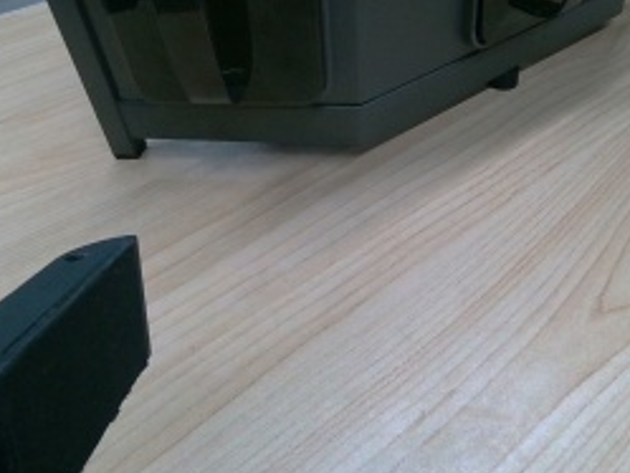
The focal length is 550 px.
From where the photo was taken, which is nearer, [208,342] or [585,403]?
[585,403]

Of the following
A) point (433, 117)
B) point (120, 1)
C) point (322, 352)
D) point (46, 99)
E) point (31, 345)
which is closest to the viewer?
point (31, 345)

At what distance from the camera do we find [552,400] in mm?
152

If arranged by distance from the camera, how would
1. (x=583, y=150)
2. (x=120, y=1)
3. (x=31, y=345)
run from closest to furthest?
(x=31, y=345), (x=120, y=1), (x=583, y=150)

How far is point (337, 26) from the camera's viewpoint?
20.3 centimetres

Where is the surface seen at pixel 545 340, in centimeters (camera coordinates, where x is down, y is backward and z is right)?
(3.2, -16.8, 7.1)

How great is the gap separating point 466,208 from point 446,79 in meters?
0.073

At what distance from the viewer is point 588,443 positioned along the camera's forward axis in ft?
0.466

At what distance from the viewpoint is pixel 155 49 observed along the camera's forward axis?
8.13 inches

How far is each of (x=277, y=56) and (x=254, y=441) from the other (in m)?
0.136

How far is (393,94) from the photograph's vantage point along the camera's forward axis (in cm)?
23.6

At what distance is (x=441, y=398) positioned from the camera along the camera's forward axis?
0.157 m

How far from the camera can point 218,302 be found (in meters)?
0.192

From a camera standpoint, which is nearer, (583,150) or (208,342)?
(208,342)

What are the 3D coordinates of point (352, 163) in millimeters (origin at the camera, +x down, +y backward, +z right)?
(-33, -248, 17)

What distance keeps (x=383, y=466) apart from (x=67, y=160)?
0.692ft

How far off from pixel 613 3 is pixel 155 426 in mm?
336

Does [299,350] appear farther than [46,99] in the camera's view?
No

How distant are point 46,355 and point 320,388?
10.6cm

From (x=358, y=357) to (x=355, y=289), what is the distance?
1.11 inches

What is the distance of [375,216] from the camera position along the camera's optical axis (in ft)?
0.718

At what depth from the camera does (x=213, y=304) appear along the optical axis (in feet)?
0.630

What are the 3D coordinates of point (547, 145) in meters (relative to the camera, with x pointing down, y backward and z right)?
(-0.041, -0.244, 0.106)
